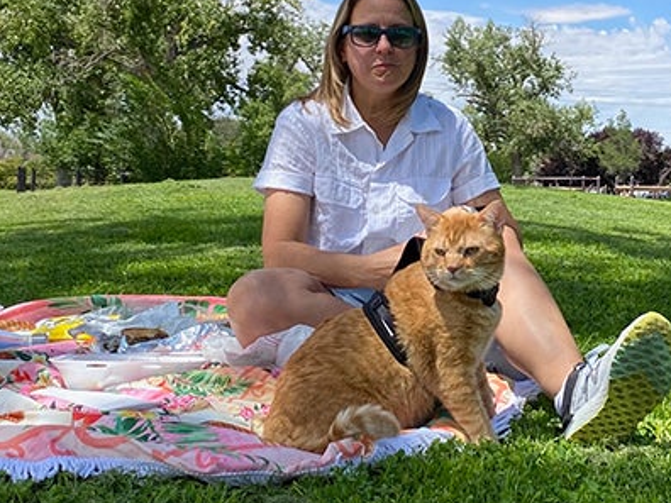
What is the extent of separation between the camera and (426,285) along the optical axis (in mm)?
2981

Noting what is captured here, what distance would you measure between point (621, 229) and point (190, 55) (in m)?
23.9

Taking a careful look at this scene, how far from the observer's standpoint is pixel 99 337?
4.37 m

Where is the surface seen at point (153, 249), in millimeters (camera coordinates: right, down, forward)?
(-1658, -15, 8326)

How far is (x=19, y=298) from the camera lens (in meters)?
5.75

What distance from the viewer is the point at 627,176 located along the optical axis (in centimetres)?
6499

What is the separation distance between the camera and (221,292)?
6.12 metres

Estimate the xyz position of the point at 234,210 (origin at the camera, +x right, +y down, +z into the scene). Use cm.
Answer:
(-137, -55, 1250)

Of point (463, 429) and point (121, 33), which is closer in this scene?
point (463, 429)

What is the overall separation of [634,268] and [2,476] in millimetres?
6105

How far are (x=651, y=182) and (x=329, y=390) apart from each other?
71.3 meters

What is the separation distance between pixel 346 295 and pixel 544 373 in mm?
782

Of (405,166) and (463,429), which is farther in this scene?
(405,166)

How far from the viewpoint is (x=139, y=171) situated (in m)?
26.7

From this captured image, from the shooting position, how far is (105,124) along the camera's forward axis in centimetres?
2812

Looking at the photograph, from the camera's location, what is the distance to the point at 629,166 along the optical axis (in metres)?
62.6

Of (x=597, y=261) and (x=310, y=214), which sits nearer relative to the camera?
(x=310, y=214)

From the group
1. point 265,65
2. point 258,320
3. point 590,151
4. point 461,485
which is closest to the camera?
point 461,485

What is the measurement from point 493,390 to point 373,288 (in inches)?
22.4

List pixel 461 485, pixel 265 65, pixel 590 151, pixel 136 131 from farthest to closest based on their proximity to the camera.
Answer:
1. pixel 590 151
2. pixel 265 65
3. pixel 136 131
4. pixel 461 485

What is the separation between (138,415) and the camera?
2.97 meters

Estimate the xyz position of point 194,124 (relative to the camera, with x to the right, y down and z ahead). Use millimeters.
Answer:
(-4380, -3936, 28299)

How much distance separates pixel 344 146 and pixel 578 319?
2246 mm
